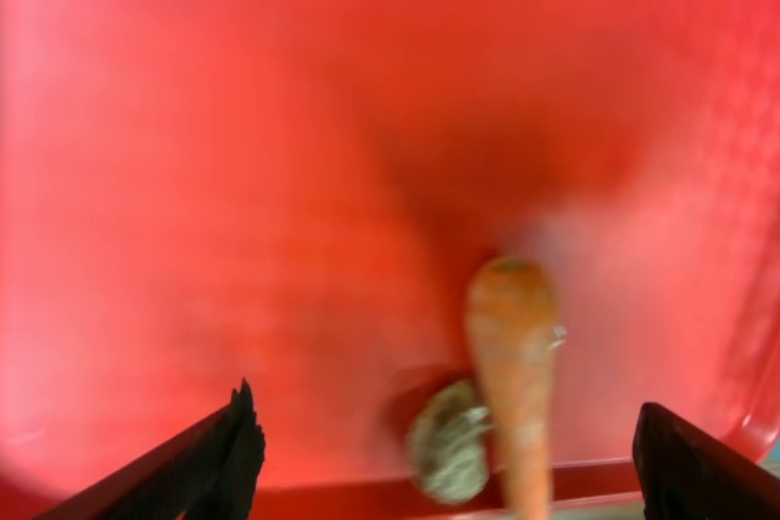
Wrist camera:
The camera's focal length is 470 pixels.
From the jaws, how far left or right is the carrot at (x=513, y=330)?
A: 2.5 cm left
B: 2.5 cm right
B
Depth reading at the carrot at (x=513, y=330)?
A: 17.4 cm
B: 33.8 cm
C: 9.0 cm
D: 4.6 cm
A
